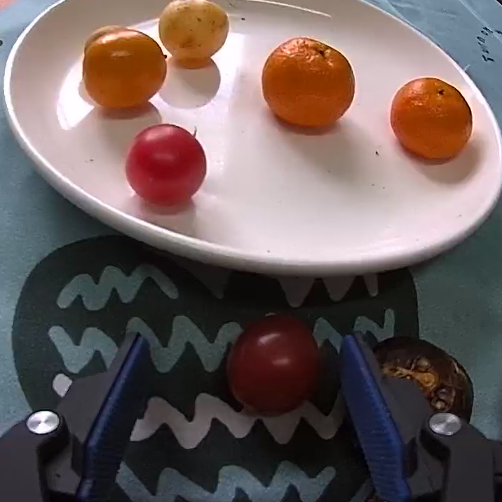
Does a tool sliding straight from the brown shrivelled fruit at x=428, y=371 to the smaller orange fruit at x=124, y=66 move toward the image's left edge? yes
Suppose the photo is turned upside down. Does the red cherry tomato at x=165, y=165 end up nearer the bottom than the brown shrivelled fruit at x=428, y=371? yes
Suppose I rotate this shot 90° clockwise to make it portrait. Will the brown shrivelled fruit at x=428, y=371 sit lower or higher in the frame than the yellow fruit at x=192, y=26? lower
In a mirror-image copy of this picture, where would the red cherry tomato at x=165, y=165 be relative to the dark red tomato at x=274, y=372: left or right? right
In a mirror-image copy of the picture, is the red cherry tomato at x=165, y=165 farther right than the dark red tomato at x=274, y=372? yes
